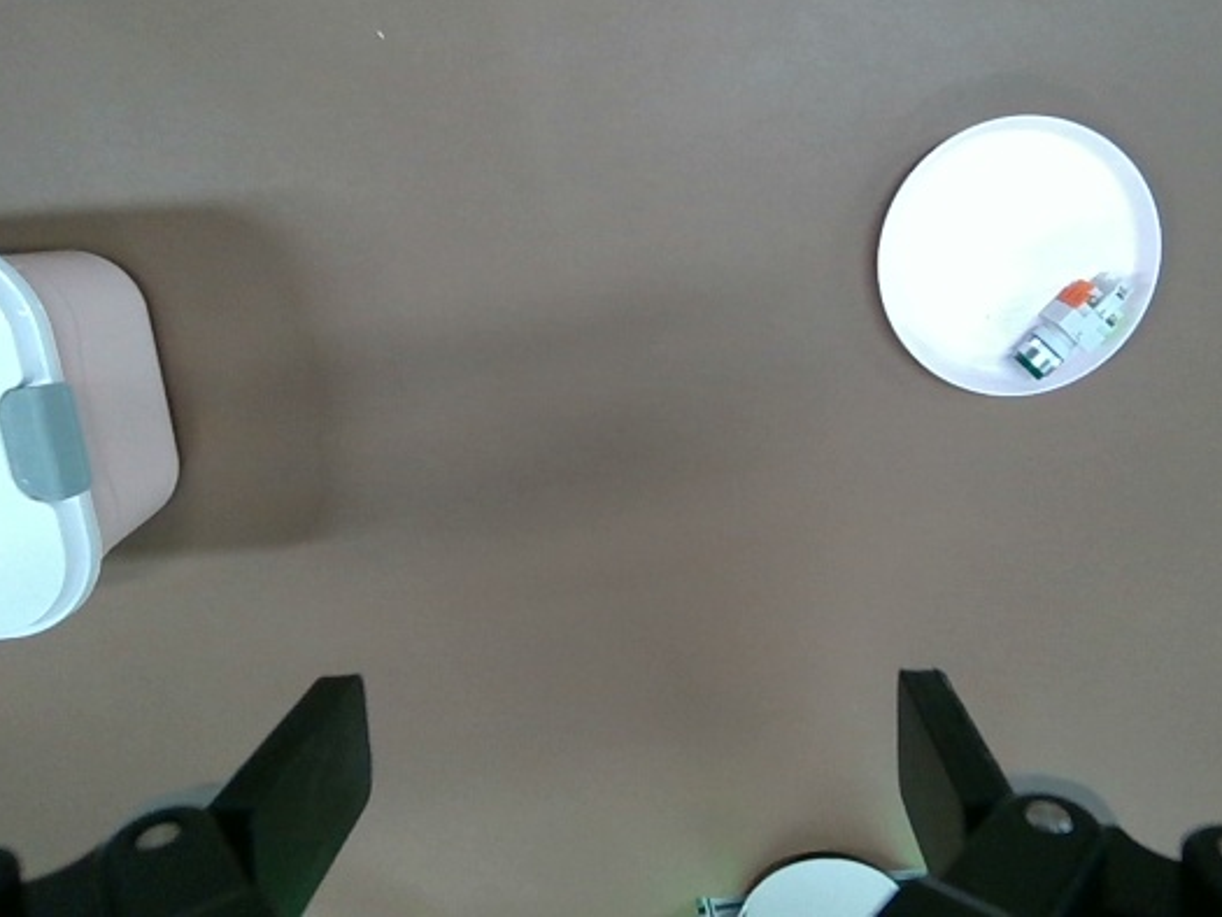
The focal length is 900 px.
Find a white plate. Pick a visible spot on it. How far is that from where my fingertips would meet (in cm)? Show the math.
Where the fingertips would meet: pixel (632, 689), depth ≈ 16.4 cm
White plate: pixel (1025, 205), depth ≈ 59.8 cm
Forward = object depth - fingertip depth = 59.8 - 16.4 = 43.4 cm
Right of the fingertips ≈ 23.3 cm
Down from the fingertips ≈ -16.4 cm
Straight-line distance = √(forward² + right² + down²) = √(43.4² + 23.3² + (-16.4)²) = 51.9 cm
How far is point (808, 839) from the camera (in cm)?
71.7
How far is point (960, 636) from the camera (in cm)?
67.3
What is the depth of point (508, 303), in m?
0.62
